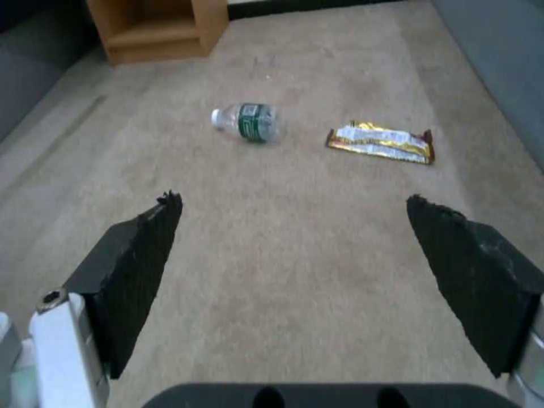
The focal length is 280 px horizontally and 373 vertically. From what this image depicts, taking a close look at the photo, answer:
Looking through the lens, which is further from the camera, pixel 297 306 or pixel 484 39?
pixel 484 39

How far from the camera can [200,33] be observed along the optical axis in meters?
0.941

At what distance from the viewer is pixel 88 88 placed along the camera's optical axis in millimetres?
941

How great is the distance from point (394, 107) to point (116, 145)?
679mm

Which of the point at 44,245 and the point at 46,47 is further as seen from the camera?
the point at 46,47

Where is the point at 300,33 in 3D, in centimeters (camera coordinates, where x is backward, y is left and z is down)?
(-99.4, -9.7, -46.7)

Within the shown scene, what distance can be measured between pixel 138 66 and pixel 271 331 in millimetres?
957

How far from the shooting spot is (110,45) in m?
1.008

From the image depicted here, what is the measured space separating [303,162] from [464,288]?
475mm

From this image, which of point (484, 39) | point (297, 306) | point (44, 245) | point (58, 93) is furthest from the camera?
point (58, 93)

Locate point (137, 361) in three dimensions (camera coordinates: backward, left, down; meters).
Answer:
(-0.359, 0.177, 0.153)

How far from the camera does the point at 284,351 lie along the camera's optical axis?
13.51 inches

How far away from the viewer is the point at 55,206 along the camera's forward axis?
57.6 centimetres

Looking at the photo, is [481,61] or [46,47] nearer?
[481,61]

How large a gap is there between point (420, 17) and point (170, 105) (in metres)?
0.862

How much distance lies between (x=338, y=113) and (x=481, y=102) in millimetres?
309

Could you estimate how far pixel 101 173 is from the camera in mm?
628

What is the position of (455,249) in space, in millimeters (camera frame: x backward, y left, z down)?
(-94, -63, 11)

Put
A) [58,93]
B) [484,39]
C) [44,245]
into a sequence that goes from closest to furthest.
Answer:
[44,245]
[484,39]
[58,93]

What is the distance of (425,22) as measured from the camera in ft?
2.994

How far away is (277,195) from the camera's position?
51.0 cm

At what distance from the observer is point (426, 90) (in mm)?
661

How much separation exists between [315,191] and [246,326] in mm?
225
